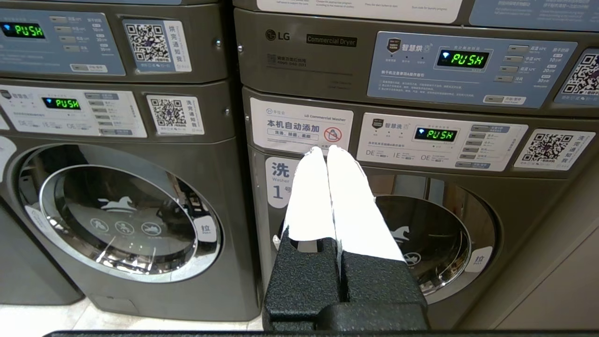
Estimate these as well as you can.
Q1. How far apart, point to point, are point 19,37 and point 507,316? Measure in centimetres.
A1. 143.3 centimetres

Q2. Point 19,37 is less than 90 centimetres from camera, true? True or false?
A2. True

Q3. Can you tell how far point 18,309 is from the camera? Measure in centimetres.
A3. 125.0 centimetres

